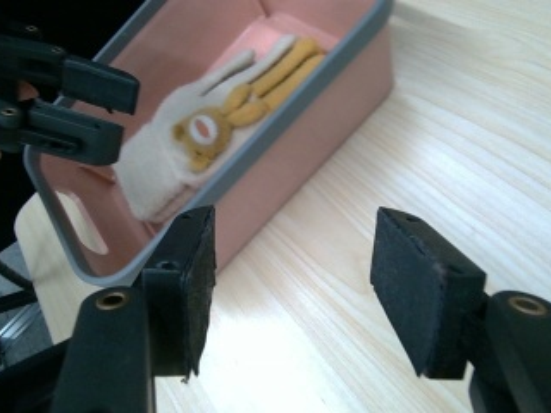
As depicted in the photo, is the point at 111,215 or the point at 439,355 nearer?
the point at 439,355

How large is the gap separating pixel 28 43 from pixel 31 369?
20.1cm

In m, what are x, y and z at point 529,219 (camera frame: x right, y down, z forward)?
(0.148, 0.008, 0.225)

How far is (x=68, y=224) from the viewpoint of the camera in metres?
0.263

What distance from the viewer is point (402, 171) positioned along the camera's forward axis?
26.5 centimetres

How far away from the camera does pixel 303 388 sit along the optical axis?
23.7 centimetres

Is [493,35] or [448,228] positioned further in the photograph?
[493,35]

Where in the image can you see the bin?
[333, 78]

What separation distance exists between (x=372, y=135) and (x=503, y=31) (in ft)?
0.382

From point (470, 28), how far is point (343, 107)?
0.412ft

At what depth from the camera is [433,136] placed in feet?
0.874

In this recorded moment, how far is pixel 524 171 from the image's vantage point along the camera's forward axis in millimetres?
236

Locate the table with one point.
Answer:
(498, 129)

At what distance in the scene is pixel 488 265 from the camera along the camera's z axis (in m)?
0.224

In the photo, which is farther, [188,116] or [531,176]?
[188,116]

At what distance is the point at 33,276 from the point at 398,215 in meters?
0.410

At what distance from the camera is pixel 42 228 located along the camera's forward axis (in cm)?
40.1

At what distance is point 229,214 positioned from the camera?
0.799 feet

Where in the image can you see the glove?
[222,129]

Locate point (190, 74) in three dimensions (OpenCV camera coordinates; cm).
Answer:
(-8.5, -13.2, 37.0)
